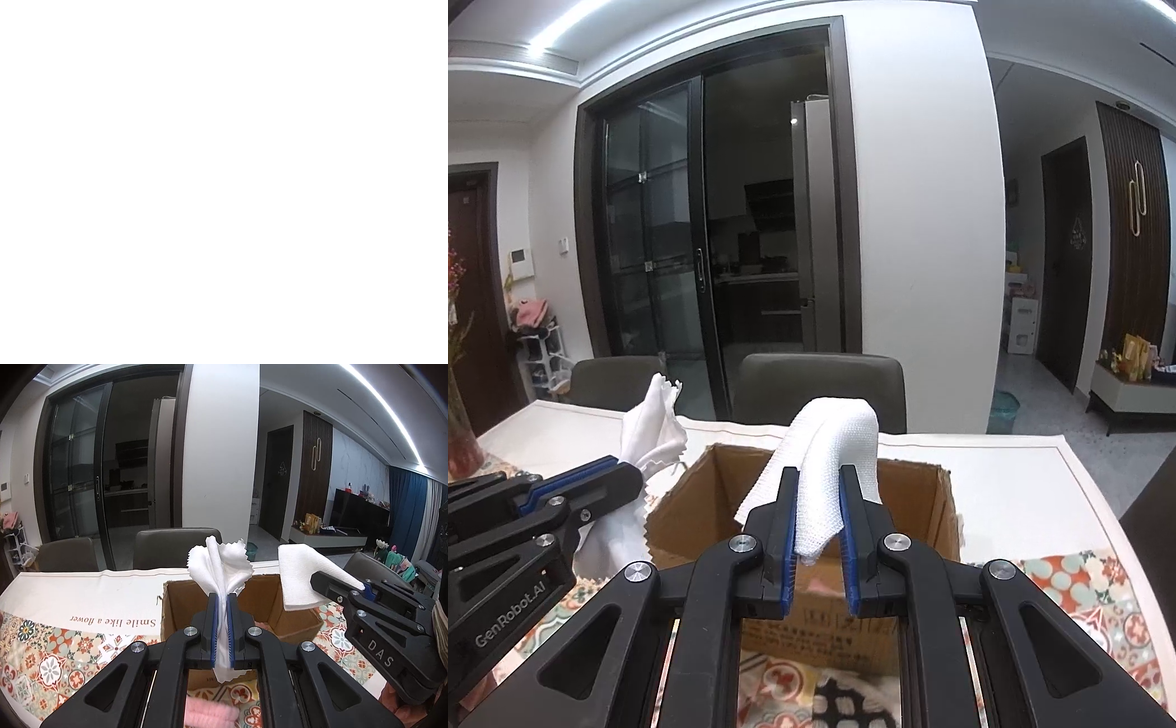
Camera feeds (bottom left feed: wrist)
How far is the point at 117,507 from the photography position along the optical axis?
2.835m

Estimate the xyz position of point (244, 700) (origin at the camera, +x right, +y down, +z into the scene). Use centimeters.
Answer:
(4.0, 26.1, 22.5)

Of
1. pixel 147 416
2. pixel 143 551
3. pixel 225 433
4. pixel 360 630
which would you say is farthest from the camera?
pixel 147 416

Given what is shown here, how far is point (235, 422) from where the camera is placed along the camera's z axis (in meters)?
1.086

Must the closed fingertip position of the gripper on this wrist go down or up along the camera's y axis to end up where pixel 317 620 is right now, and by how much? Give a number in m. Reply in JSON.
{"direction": "down", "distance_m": 0.070}

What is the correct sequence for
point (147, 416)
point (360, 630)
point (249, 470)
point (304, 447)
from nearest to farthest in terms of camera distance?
1. point (360, 630)
2. point (249, 470)
3. point (304, 447)
4. point (147, 416)

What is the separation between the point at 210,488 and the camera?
130.7cm

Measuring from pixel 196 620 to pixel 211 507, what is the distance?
135.8 cm

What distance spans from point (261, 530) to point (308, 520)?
127.3 centimetres

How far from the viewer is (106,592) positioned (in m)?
0.450

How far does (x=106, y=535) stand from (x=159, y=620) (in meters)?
1.349

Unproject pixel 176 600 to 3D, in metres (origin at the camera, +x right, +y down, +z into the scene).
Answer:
(-0.085, 0.087, 0.309)

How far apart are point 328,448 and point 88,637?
332.8 centimetres

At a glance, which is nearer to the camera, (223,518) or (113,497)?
(223,518)

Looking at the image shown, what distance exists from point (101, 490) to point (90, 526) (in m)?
0.420

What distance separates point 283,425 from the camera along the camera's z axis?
7.492 ft

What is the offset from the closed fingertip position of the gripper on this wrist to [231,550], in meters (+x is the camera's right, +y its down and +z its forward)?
(0.008, -0.038, 0.020)

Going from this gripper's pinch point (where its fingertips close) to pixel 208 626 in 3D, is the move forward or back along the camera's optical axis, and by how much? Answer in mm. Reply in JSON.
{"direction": "back", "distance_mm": 47}

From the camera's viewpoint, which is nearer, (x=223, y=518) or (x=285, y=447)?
(x=223, y=518)

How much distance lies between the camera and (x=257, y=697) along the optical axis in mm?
230

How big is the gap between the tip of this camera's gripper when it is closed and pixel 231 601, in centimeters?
2.2

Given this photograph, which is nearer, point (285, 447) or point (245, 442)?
point (245, 442)

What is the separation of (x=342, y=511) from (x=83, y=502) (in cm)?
376.9

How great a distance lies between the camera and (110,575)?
21.00 inches

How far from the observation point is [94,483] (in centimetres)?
109.2

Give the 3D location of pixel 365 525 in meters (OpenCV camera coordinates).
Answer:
(3.162, -0.622, 2.781)

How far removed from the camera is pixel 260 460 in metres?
3.326
